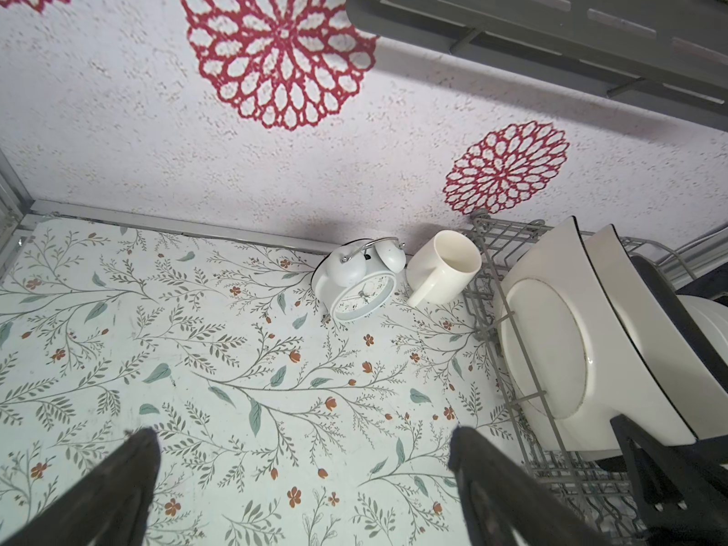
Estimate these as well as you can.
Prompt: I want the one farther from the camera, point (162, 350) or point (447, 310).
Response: Point (447, 310).

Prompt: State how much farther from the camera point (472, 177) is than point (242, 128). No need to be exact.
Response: 12 cm.

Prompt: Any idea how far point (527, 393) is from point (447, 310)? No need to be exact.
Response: 15 cm.

